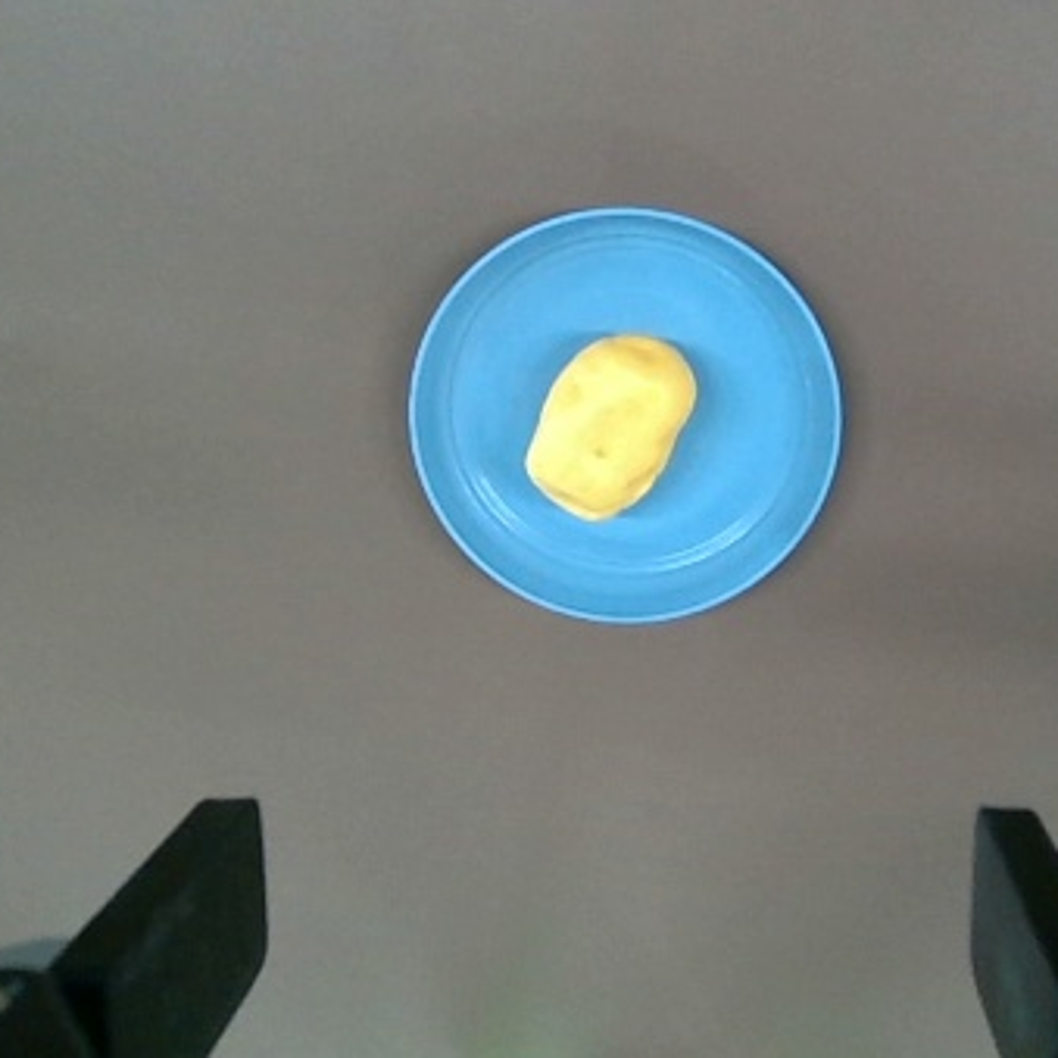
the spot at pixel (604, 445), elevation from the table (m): 0.050
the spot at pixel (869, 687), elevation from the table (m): 0.000
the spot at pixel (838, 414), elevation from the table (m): 0.018
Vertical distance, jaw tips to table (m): 0.416
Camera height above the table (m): 0.560
